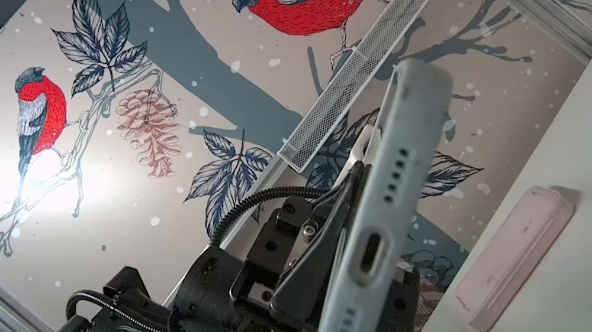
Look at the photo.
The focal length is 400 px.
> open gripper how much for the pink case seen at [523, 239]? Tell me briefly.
The physical width of the pink case seen at [523, 239] comes out to 6.8 centimetres.
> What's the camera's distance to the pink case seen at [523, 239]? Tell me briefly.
From the viewpoint of this photo, the pink case seen at [523, 239] is 52.6 centimetres away.
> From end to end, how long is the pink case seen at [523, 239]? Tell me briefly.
The estimated length of the pink case seen at [523, 239] is 19.9 centimetres.
